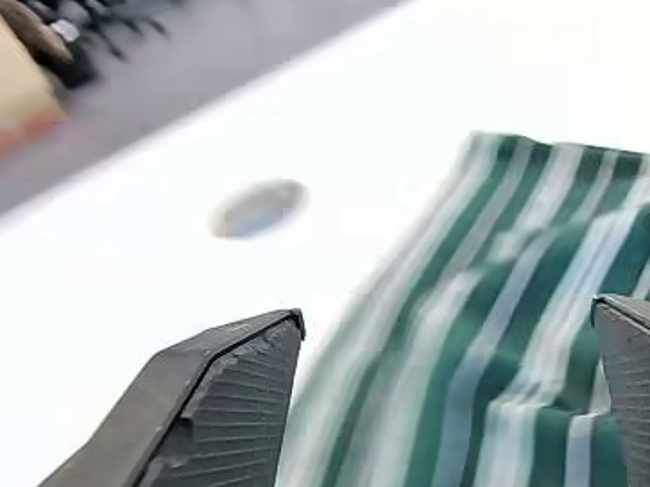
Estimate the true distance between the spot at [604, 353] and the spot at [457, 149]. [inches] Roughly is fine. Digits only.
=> 9
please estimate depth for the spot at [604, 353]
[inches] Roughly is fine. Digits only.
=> 4
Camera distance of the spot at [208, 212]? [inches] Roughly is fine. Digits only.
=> 13
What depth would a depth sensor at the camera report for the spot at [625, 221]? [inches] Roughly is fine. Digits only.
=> 8
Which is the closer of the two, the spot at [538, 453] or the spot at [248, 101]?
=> spot at [538, 453]
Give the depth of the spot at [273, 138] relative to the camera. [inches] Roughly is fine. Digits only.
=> 15
